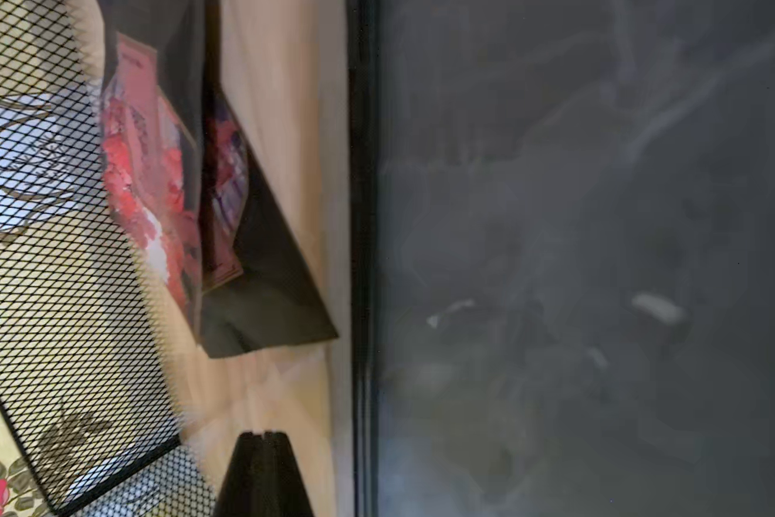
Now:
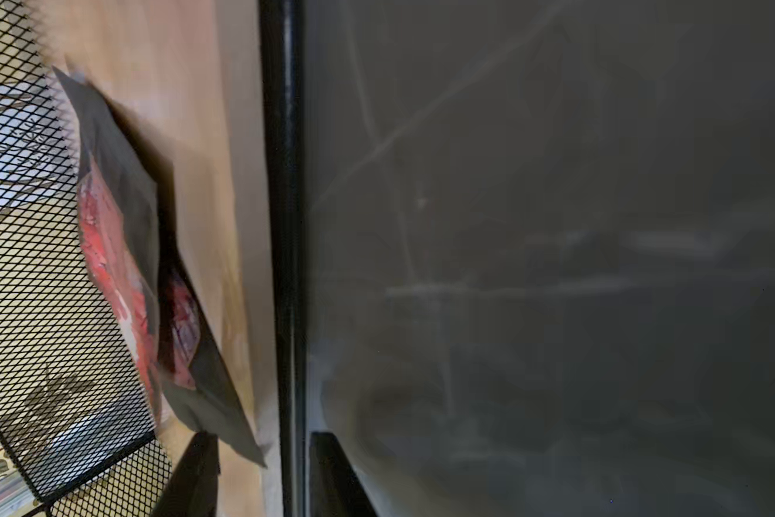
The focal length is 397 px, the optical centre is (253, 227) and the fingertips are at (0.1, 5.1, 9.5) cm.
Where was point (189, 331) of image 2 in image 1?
[235, 190]
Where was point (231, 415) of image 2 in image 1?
[288, 282]
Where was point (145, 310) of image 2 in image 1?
[181, 174]
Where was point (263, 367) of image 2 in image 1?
[331, 179]
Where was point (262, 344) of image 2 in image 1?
[331, 147]
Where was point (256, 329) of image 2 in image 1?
[326, 122]
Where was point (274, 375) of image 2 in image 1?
[345, 192]
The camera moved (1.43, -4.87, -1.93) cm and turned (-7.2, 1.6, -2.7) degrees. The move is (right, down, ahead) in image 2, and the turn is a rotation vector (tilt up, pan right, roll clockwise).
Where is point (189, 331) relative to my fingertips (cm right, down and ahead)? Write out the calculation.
Same point in image 1: (235, 190)
Lens distortion: small
Corrected for the turn = (235, 190) rotated by (7.2, -1.6, 2.7) degrees = (226, 138)
Parallax in y = 138 − 331 = -193 px
Pixels from centre = 138 − 227 = -89 px
Depth = (focal length × move down − pixels from centre × move ahead) / parallax = (397 × (-4.87) − (-89) × (-1.93)) / (-193) = (-1933.39 − 171.77) / (-193) = -2105.16 / (-193) = 10.9 cm
Right of the camera ≈ -1.8 cm
Down from the camera ≈ 2.7 cm
Offset = (right, down, depth) − fingertips = (-1.8, 2.7, 10.9) − (0.1, 5.1, 9.5) = (-1.9, -2.4, 1.4) cm
Is that point where the fingertips would close? no
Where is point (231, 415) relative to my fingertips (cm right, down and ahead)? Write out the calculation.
Same point in image 1: (288, 282)
Lens distortion: small
Corrected for the turn = (288, 282) rotated by (7.2, -1.6, 2.7) degrees = (275, 233)
Parallax in y = 233 − 415 = -182 px
Pixels from centre = 233 − 227 = 6 px
Depth = (focal length × move down − pixels from centre × move ahead) / parallax = (397 × (-4.87) − 6 × (-1.93)) / (-182) = (-1933.39 − (-11.58)) / (-182) = -1921.81 / (-182) = 10.6 cm
Right of the camera ≈ -0.6 cm
Down from the camera ≈ 4.6 cm
Offset = (right, down, depth) − fingertips = (-0.6, 4.6, 10.6) − (0.1, 5.1, 9.5) = (-0.7, -0.5, 1.1) cm
Is that point where the fingertips would close? maybe
